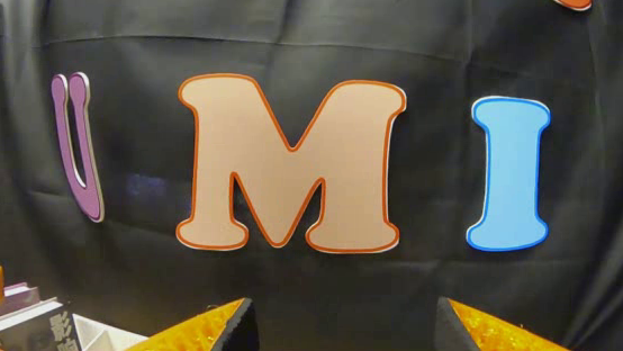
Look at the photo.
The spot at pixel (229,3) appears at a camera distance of 59.6 centimeters.
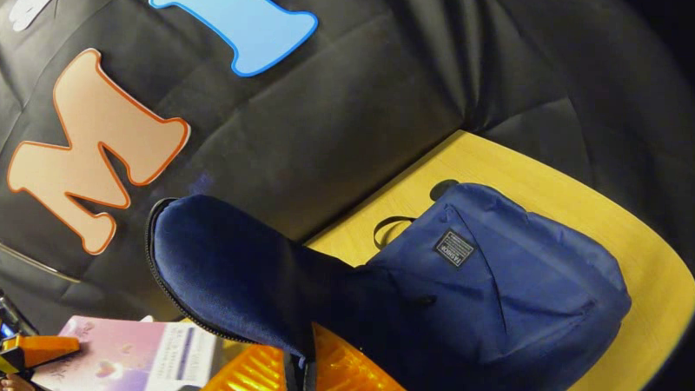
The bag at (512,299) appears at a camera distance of 21.3 centimeters.
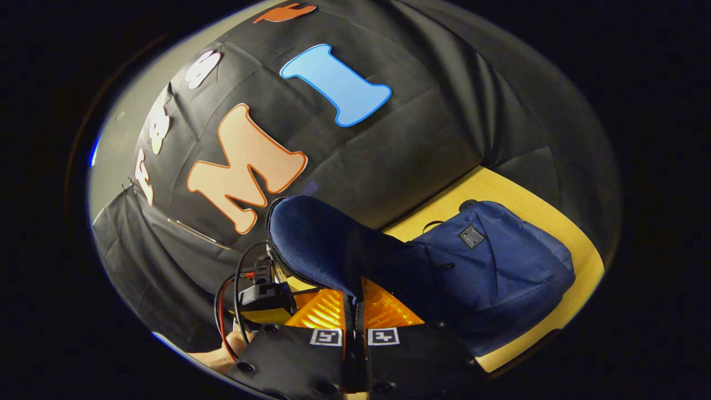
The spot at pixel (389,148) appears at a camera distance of 41.6 centimeters.
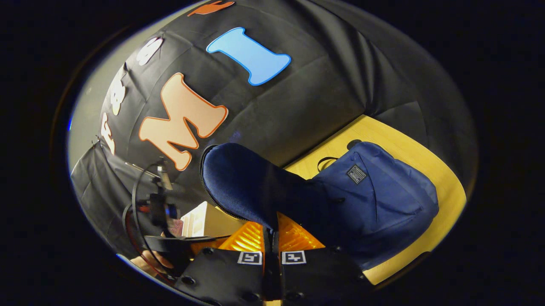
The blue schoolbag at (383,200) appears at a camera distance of 17.3 centimeters.
